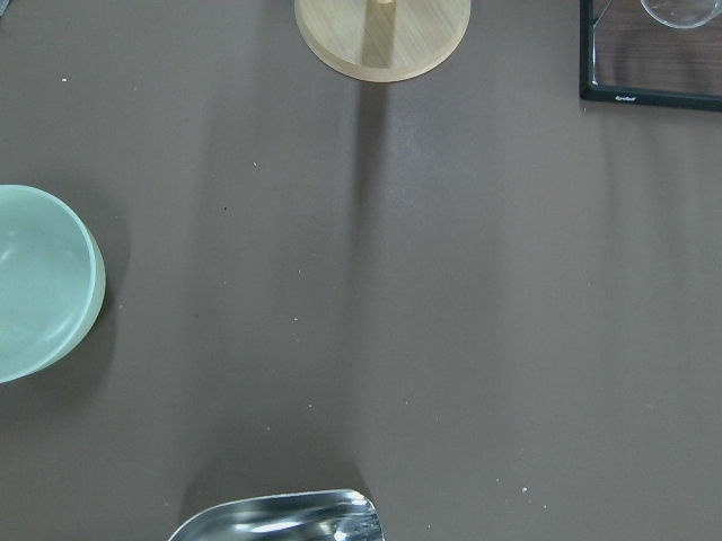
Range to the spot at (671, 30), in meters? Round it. I'd estimate 0.44 m.
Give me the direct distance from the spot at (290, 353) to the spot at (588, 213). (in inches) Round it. Around 10 in.
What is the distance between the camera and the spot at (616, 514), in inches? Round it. The depth is 14 in.
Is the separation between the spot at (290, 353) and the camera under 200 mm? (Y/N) N
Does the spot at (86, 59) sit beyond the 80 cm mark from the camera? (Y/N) N
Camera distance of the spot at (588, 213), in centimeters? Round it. I'd estimate 41 cm.
